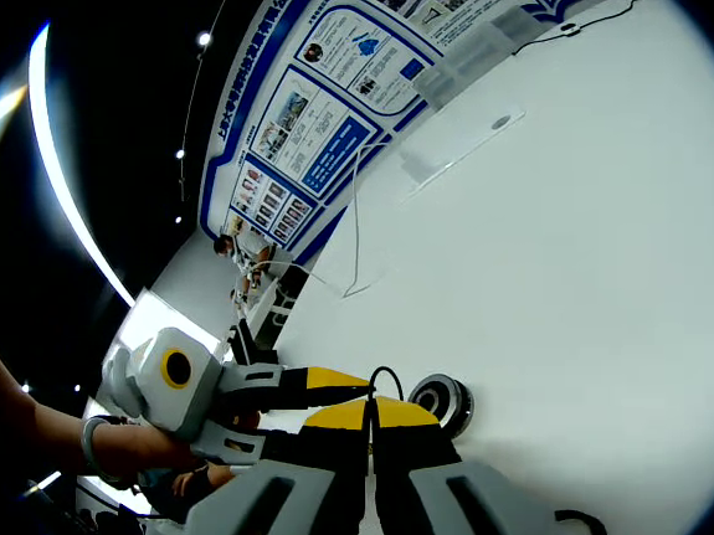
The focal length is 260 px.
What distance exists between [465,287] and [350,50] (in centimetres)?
216.7

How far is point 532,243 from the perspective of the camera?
16.4 centimetres

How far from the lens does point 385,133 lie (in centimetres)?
207.8

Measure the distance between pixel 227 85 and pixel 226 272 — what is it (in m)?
3.118

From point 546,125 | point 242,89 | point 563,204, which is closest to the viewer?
point 563,204

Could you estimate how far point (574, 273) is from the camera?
0.119 meters

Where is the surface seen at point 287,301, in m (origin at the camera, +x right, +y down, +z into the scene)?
(-0.616, 0.293, 2.255)

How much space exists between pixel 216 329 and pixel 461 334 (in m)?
4.489

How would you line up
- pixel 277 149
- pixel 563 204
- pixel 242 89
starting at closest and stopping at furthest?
pixel 563 204
pixel 242 89
pixel 277 149

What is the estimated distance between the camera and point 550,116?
22.0 cm

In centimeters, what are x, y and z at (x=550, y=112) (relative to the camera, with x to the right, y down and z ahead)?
(24.3, -20.2, 22.2)

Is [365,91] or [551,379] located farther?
[365,91]

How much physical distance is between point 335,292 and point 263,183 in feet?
9.464

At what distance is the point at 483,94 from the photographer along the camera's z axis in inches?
19.83

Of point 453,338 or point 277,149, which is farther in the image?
point 277,149

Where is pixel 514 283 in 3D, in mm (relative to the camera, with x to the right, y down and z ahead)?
(110, 11, 161)

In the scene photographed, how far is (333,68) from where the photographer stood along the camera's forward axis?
169.3 centimetres

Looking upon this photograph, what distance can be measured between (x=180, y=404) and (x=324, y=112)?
7.960 ft

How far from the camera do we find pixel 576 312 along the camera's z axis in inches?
4.18

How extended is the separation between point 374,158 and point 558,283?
7.920 ft

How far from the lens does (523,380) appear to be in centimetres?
11.3

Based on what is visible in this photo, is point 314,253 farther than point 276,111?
Yes

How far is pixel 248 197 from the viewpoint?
10.525 feet
